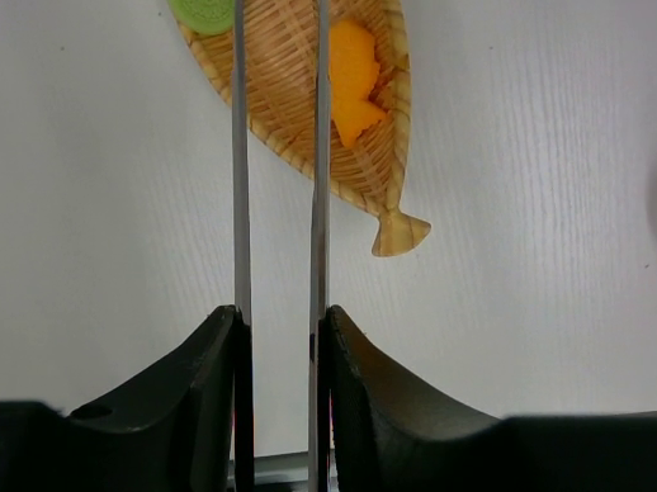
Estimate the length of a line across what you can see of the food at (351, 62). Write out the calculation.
Real span ≈ 5.8 cm
Edge pixels: (346, 20), (361, 133)
Span in pixels = sqrt((361 - 346)^2 + (133 - 20)^2) = 114 px
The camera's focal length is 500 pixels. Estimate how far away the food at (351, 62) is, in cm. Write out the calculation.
Depth = focal length * real span / span in pixels = 500 * 5.8 / 114 = 25.4 cm
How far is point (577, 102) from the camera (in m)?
0.272
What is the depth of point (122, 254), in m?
0.334
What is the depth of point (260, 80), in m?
0.278
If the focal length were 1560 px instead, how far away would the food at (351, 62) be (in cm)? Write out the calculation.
Depth = focal length * real span / span in pixels = 1560 * 5.8 / 114 = 79.4 cm
